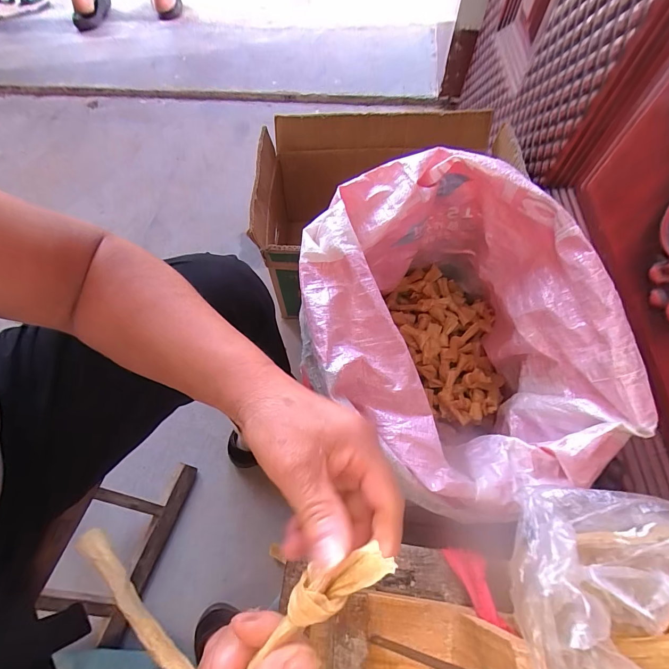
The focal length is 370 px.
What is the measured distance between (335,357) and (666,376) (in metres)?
0.346

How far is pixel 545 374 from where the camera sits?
43.7 cm

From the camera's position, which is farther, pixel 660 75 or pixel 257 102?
pixel 257 102

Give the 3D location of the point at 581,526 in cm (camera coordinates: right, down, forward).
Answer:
(15.3, 11.9, 23.4)

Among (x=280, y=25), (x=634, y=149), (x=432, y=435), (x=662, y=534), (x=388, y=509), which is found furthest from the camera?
(x=280, y=25)

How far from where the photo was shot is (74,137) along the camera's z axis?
1.180 metres

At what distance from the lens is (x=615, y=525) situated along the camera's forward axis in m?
0.235

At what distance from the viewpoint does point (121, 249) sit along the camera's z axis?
0.929ft

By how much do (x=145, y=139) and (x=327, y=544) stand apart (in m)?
1.286

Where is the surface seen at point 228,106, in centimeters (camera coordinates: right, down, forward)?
(-34.4, -73.3, 117.2)

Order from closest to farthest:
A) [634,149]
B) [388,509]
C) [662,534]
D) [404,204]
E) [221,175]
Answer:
[388,509] < [662,534] < [404,204] < [634,149] < [221,175]

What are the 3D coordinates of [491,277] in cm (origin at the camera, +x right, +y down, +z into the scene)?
(20.1, -7.3, 48.1)

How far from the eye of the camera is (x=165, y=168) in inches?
41.51

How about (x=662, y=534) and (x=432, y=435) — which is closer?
(x=662, y=534)

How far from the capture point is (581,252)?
1.153ft

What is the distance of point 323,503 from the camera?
18.9cm

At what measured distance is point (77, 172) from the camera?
1.074 meters

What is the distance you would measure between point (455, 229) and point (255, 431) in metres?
0.417

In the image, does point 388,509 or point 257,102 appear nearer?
point 388,509

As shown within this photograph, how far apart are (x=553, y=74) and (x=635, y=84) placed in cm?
18.8

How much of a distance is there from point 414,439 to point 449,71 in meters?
1.052

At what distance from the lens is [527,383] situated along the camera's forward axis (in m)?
0.455

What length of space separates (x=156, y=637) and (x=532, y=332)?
433 millimetres
